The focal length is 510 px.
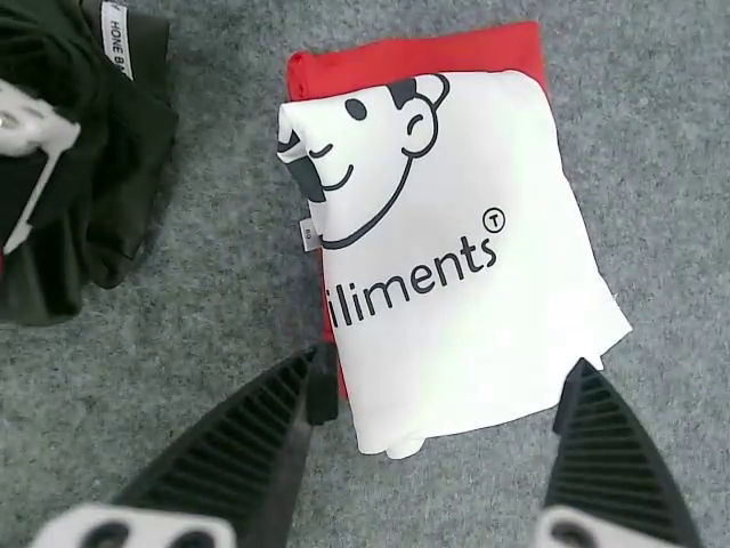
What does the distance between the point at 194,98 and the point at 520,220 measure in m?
0.168

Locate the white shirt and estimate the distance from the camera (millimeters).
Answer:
(456, 228), 236 millimeters

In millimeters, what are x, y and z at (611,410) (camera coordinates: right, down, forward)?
(46, 27, 102)

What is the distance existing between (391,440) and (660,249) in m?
0.218

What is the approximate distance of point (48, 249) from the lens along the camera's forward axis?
7.95 inches

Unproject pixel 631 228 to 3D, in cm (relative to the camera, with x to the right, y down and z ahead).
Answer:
(15.9, -2.9, 32.3)

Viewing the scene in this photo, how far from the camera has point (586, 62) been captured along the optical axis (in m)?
0.317

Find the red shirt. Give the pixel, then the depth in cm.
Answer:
[434, 51], 26.7 cm

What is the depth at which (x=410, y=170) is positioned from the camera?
0.739 feet

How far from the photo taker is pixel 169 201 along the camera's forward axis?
0.246 m

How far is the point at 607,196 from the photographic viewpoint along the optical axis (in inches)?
12.54

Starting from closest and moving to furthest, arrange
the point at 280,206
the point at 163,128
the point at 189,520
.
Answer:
the point at 189,520 → the point at 163,128 → the point at 280,206

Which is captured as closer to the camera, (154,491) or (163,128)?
(154,491)

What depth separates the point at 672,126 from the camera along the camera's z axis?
0.334 meters

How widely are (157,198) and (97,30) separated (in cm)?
7.3

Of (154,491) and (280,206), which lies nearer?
(154,491)

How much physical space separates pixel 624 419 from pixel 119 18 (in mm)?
240

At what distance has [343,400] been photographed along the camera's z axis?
26.7cm

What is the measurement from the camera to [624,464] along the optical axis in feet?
0.288
